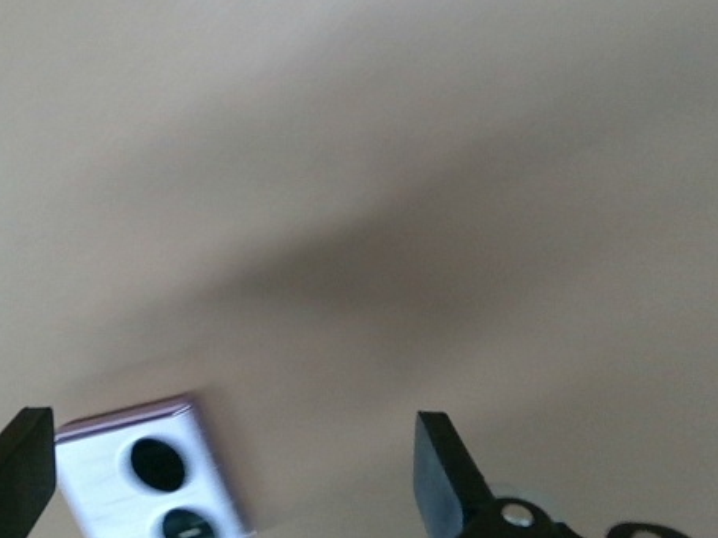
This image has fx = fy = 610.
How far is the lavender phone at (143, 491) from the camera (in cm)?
30.3
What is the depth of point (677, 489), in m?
0.271
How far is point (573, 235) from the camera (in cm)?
24.7
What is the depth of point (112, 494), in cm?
28.9
